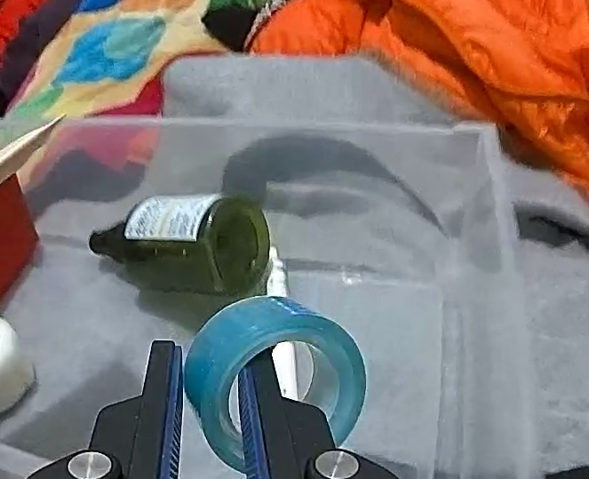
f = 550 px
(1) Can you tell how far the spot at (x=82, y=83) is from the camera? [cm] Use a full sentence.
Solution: Along the camera's viewing axis, the spot at (x=82, y=83) is 59.0 centimeters out.
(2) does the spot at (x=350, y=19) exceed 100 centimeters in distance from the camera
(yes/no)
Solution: no
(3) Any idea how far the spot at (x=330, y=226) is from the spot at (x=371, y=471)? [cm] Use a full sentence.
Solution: The actual distance between the spot at (x=330, y=226) and the spot at (x=371, y=471) is close to 17.0 centimeters.
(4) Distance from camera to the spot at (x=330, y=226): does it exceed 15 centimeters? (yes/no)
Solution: yes
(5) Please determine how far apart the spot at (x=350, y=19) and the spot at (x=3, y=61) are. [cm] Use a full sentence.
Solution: The estimated distance from the spot at (x=3, y=61) to the spot at (x=350, y=19) is 63.9 centimeters.
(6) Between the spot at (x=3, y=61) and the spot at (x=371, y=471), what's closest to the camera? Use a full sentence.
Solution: Between the spot at (x=371, y=471) and the spot at (x=3, y=61), the nearer to the camera turns out to be the spot at (x=371, y=471).
